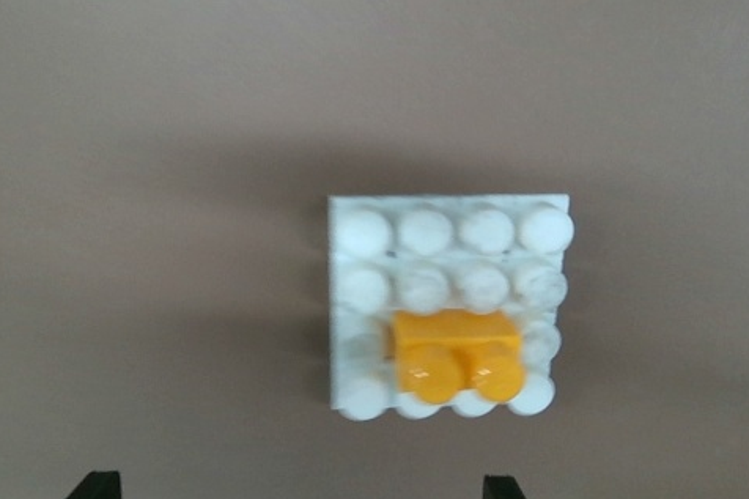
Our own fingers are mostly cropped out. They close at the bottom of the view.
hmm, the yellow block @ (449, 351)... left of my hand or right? right
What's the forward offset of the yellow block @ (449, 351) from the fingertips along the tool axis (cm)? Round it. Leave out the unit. 14
